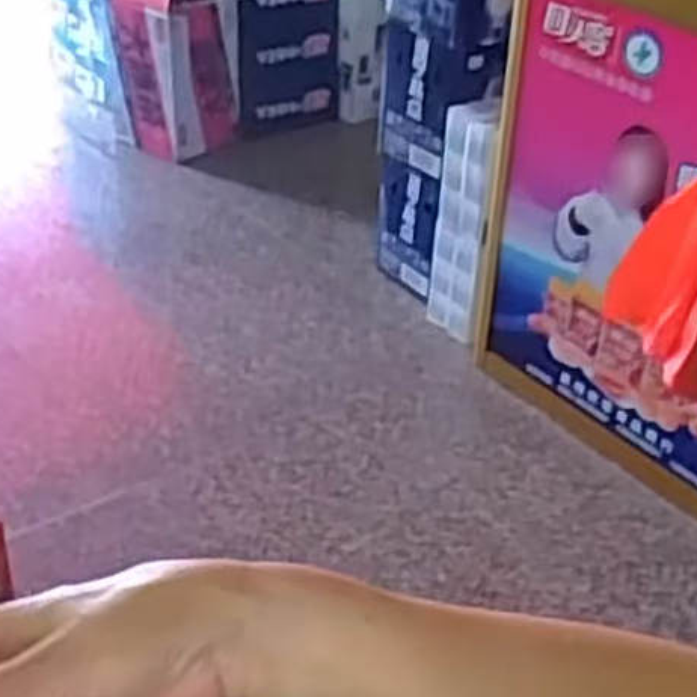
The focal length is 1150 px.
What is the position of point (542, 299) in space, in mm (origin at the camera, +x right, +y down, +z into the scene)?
(321, -81, 1906)

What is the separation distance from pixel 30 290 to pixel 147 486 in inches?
27.63

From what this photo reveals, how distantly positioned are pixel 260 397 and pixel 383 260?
0.51 m

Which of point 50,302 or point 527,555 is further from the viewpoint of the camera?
point 50,302

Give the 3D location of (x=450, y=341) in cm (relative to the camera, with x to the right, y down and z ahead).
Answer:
(19.1, -1.2, 215.8)

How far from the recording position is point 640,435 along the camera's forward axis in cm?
179.4

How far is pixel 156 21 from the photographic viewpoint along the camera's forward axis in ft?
8.91

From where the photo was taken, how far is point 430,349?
215.6 cm

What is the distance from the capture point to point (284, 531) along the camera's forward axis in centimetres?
166.1

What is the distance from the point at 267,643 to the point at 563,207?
4.898ft

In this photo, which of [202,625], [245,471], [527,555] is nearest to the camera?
[202,625]

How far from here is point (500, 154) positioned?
6.160 feet

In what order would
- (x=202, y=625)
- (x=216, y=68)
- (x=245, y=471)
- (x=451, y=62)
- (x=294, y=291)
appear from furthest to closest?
1. (x=216, y=68)
2. (x=294, y=291)
3. (x=451, y=62)
4. (x=245, y=471)
5. (x=202, y=625)

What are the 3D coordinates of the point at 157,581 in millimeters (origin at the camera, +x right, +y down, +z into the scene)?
(-63, 77, 380)

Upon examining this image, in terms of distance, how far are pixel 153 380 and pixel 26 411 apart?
23.1cm

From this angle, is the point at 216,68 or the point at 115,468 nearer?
the point at 115,468

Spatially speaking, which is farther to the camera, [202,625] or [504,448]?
[504,448]

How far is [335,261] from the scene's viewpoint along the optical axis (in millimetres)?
2438

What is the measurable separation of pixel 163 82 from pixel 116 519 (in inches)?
58.31

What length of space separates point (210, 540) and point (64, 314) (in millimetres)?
712

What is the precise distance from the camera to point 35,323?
2.14m

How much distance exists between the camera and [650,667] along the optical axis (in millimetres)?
419

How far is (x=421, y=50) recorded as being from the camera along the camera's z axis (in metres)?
2.05
